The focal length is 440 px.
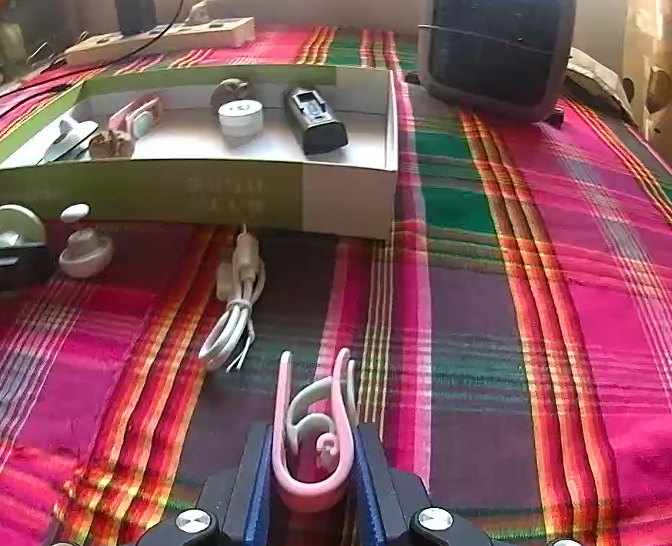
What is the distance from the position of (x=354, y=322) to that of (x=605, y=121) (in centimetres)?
38.7

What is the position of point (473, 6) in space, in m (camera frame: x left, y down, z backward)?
(-0.102, -0.199, -0.271)

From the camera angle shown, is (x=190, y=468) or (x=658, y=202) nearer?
(x=190, y=468)

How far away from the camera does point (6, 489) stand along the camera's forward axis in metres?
0.100

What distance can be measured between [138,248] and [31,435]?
0.324 ft

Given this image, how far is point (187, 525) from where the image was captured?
6.9cm

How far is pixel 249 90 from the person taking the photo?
0.276 metres

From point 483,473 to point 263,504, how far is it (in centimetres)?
7.1

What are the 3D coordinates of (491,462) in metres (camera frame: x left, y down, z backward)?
(-0.049, 0.057, -0.121)

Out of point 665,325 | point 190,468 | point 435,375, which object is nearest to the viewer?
point 190,468

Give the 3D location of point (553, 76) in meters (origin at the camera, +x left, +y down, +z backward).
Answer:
(-0.162, -0.151, -0.276)

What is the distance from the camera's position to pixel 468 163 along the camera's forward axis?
25.6 cm

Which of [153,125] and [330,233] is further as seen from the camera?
[153,125]

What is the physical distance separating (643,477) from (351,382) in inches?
4.36

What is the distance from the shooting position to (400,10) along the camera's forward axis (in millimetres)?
542

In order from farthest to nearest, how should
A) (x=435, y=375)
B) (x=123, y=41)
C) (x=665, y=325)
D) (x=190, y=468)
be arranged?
(x=123, y=41)
(x=665, y=325)
(x=435, y=375)
(x=190, y=468)

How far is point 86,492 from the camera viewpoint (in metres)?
0.105

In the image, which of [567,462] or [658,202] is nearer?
[567,462]

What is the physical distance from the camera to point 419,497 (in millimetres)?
84

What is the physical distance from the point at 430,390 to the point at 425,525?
0.070 m

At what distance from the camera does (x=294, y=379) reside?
5.55 inches

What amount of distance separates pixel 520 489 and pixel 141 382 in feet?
0.424

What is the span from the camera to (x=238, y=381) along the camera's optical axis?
139 millimetres
